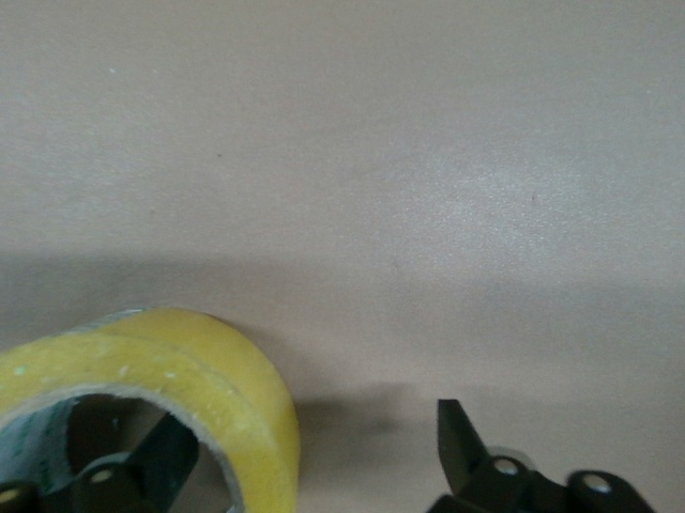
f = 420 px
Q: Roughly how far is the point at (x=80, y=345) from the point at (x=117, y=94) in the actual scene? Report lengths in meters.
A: 0.097 metres
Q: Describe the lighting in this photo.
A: Dim, with a soft glare on the surface
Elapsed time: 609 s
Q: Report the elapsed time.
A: The elapsed time is 609 seconds.
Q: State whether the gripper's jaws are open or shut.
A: Open, spread apart
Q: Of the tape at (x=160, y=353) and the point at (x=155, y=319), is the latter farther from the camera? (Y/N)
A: Y
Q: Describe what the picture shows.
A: A roll of yellow tape sits on a plain beige-grey surface, with black gripper fingers at the bottom edge and one of them reaching into the roll's hole.
